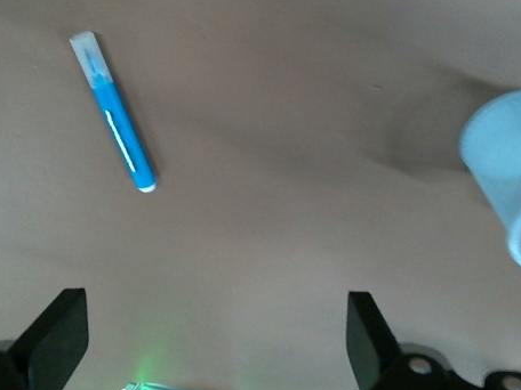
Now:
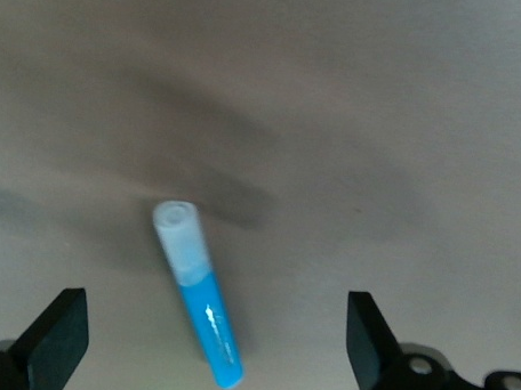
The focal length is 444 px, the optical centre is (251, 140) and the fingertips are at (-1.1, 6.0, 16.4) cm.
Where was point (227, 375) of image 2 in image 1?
[141, 178]
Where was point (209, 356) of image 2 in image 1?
[122, 155]
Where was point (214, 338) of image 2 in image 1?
[119, 138]
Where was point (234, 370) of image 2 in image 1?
[146, 174]
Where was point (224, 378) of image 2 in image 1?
[139, 180]
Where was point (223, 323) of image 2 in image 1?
[125, 127]
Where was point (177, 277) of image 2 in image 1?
[89, 81]
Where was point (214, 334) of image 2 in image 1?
[117, 135]
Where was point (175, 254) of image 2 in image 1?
[85, 63]
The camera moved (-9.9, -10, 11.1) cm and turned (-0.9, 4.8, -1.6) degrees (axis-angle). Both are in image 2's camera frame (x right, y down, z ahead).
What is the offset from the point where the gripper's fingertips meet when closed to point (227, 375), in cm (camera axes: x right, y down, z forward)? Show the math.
In image 1: (141, 178)
Lens distortion: small
With the camera's turn undone = (141, 178) rotated by (0.9, -4.8, 1.6) degrees = (100, 168)
Shift in y = 168 - 375 = -207 px
Pixels from centre = 168 - 140 = 28 px
Depth = (focal length × move down - pixels from centre × move ahead) / shift = (444 × (-10) - 28 × 11.1) / (-207) = (-4440 - 310.8) / (-207) = -4750.8 / (-207) = 23.0 cm
Right of the camera ≈ -1.2 cm
Down from the camera ≈ 12.4 cm
From the fingertips = (right, down, depth) - fingertips = (-1.2, 12.4, 23.0) - (-1.1, 6.0, 16.4) = (-0.1, 6.4, 6.6) cm
Between the fingers? no
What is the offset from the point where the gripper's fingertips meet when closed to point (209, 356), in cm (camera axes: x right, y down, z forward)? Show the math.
In image 1: (122, 155)
Lens distortion: small
With the camera's turn undone = (122, 155) rotated by (0.9, -4.8, 1.6) degrees = (80, 144)
Shift in y = 144 - 356 = -212 px
Pixels from centre = 144 - 140 = 4 px
Depth = (focal length × move down - pixels from centre × move ahead) / shift = (444 × (-10) - 4 × 11.1) / (-212) = (-4440 - 44.4) / (-212) = -4484.4 / (-212) = 21.2 cm
Right of the camera = (x - centre x) × depth / focal length = (209 - 251) × 21.2 / 444 = -2.0 cm
Down from the camera = (y - centre y) × depth / focal length = (356 - 140) × 21.2 / 444 = 10.3 cm
From the fingertips = (right, down, depth) - fingertips = (-2.0, 10.3, 21.2) - (-1.1, 6.0, 16.4) = (-0.9, 4.3, 4.8) cm
Between the fingers? no
